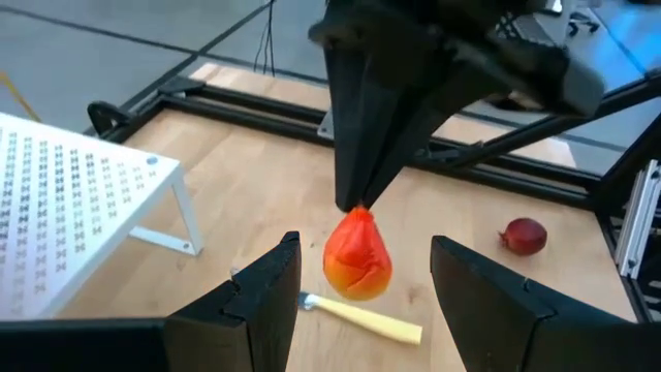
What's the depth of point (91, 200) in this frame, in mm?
262 millimetres
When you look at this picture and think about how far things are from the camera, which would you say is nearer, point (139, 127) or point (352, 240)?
point (352, 240)
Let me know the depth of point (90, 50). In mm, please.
2519 millimetres
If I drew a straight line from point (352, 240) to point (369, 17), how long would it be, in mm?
79 millimetres
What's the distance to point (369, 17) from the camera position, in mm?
110 millimetres
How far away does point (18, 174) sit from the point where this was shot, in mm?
275 millimetres
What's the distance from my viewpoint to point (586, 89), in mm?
143 millimetres
